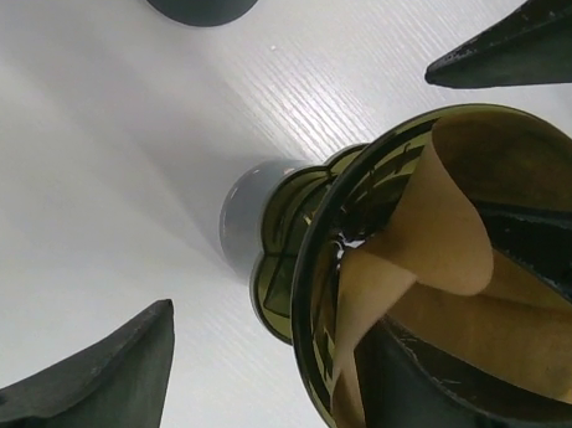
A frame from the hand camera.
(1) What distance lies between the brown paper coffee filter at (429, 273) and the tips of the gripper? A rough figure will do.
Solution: 2 inches
